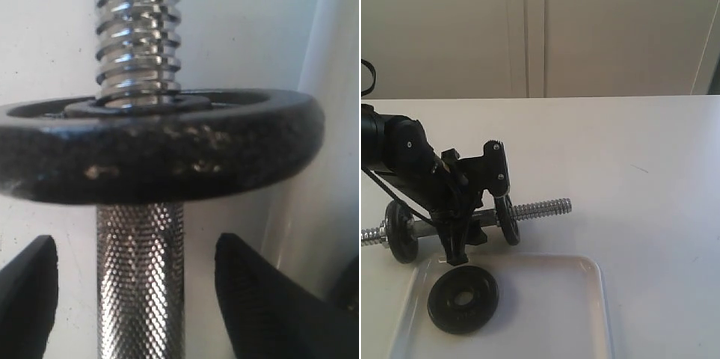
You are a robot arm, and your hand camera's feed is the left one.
Fingertips to the knurled bar at (139,277): how far in cm?
2.7 cm.
